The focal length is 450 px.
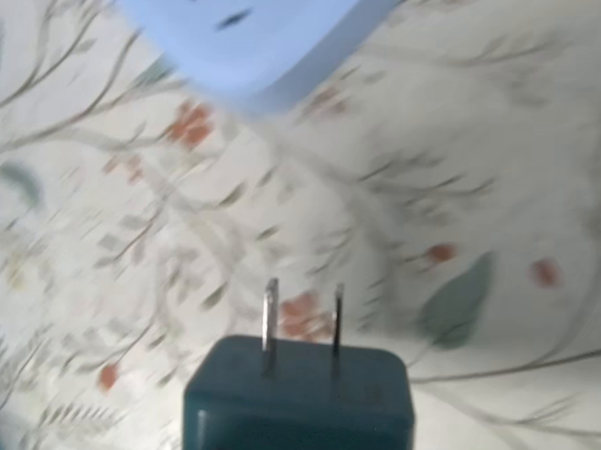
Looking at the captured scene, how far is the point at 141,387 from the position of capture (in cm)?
16.8

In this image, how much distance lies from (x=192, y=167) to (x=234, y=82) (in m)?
0.044

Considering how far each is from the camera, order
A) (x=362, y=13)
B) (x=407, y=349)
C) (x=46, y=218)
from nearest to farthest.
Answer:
(x=362, y=13) < (x=407, y=349) < (x=46, y=218)

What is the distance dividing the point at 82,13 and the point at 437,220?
0.478 feet

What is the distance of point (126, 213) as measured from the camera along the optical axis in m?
0.167

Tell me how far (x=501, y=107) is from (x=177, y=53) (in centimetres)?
9.8

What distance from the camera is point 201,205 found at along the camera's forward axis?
0.161 m

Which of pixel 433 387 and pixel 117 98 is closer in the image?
pixel 433 387

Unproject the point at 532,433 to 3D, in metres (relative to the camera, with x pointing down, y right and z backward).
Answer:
(0.061, 0.072, -0.141)

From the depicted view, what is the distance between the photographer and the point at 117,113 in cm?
16.7

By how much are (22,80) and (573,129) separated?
0.194 meters

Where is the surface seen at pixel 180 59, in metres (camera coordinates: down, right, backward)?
(-0.044, -0.035, -0.130)

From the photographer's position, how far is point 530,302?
14.0cm

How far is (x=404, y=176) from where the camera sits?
0.482 feet

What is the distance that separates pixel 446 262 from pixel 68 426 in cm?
15.4

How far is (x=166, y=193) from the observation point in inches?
6.44

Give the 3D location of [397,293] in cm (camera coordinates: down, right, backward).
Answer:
(2.1, 3.1, -14.8)

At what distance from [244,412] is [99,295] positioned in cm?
11.5

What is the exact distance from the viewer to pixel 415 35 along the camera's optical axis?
0.476ft

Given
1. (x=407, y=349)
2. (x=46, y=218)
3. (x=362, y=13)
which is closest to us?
(x=362, y=13)

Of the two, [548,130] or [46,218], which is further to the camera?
[46,218]

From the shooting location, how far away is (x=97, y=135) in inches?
6.64

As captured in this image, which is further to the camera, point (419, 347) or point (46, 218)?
point (46, 218)
